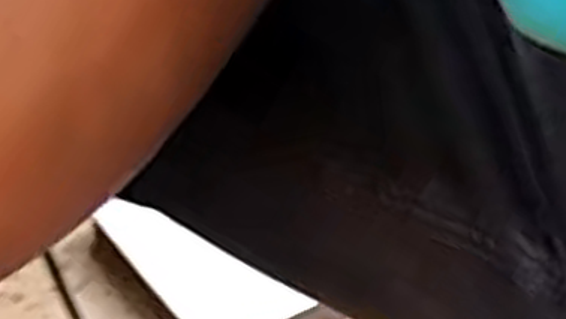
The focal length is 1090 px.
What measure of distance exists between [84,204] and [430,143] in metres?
0.116

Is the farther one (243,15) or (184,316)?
(184,316)

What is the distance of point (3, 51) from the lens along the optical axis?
31.8 cm

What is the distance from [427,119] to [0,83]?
0.457 ft

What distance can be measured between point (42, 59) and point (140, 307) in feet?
1.543

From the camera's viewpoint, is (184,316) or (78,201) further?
(184,316)

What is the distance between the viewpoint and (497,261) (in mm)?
341

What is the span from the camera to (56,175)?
0.333 m

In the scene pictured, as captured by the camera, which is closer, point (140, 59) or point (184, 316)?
point (140, 59)

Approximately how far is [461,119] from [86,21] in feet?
0.413

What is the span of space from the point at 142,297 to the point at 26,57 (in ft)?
1.547

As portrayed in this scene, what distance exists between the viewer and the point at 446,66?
363mm

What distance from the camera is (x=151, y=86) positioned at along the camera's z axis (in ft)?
1.092

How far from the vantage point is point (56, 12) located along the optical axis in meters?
0.312

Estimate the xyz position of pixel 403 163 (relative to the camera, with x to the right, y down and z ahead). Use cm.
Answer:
(4.1, 0.2, 37.2)

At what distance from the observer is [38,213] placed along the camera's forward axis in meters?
0.340

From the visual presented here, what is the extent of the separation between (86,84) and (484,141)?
0.127 metres

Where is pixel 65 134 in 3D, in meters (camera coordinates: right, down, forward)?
(-0.065, -0.007, 0.327)

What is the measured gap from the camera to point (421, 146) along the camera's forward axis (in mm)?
368

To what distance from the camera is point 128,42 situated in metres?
0.322

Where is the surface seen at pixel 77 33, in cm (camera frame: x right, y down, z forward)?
(-5.9, -3.6, 31.5)
